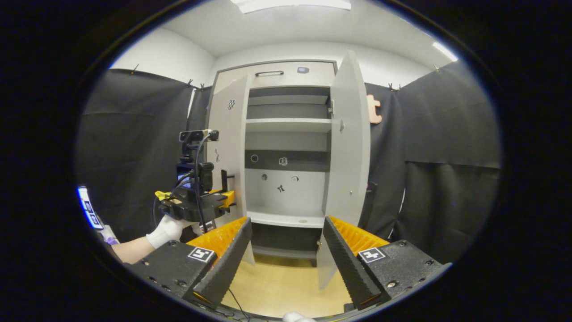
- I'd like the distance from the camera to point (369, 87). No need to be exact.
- 85 centimetres
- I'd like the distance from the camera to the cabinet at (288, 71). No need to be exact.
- 42 centimetres
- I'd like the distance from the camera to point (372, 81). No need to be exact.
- 86 centimetres
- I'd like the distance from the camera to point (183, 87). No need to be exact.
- 88 centimetres
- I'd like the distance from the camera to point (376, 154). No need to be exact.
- 85 centimetres
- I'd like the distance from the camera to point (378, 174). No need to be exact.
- 85 centimetres
